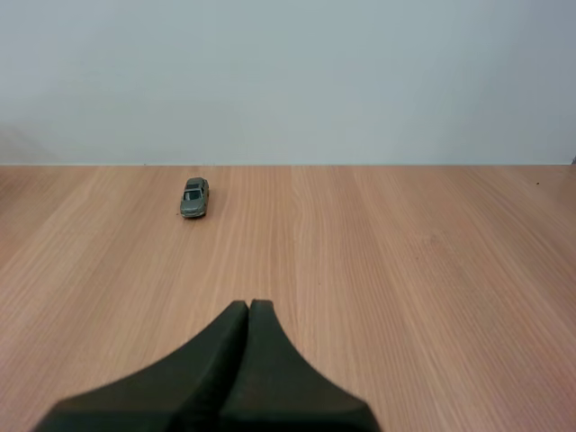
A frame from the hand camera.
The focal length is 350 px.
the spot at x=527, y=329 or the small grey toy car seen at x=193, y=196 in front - The spot at x=527, y=329
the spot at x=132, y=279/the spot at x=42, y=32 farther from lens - The spot at x=42, y=32
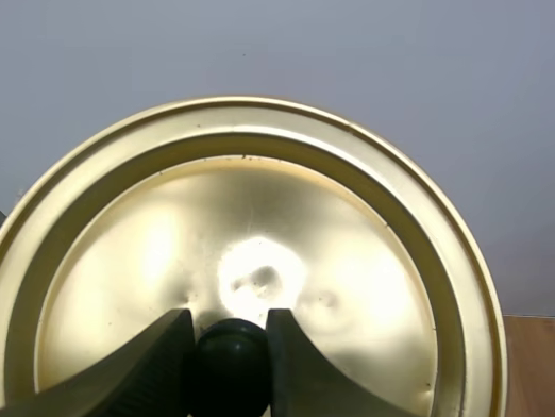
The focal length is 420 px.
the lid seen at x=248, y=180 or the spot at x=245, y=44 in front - The lid seen at x=248, y=180
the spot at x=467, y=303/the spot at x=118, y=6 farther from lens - The spot at x=118, y=6
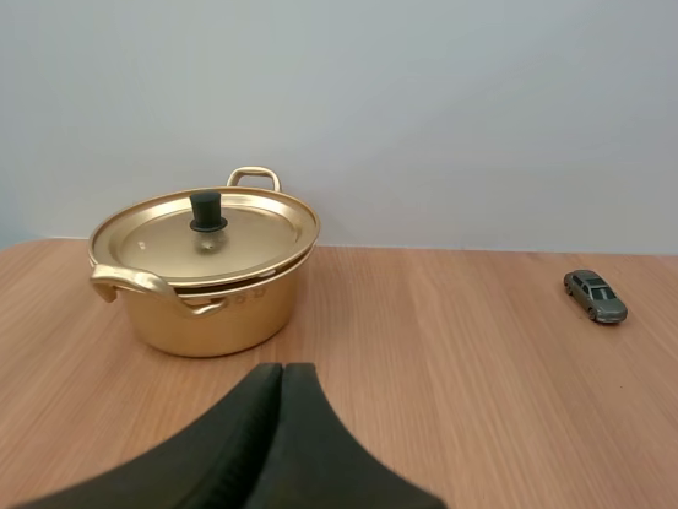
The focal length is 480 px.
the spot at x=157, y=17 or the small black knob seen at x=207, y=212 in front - The small black knob seen at x=207, y=212
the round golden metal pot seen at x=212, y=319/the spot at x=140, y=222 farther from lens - The spot at x=140, y=222
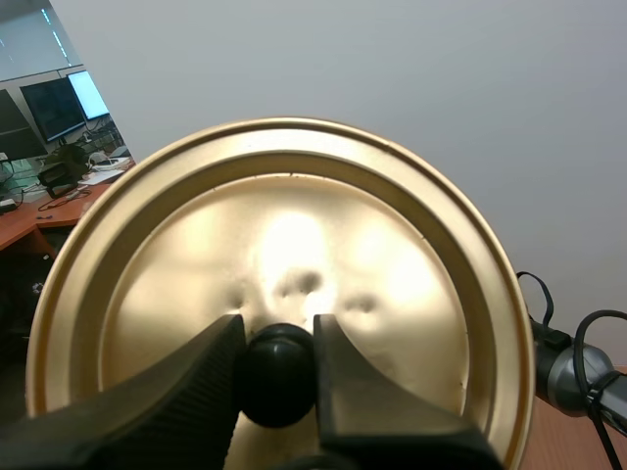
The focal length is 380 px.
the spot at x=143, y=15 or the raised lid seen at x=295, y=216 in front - The raised lid seen at x=295, y=216
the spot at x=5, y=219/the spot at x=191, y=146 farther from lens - The spot at x=5, y=219
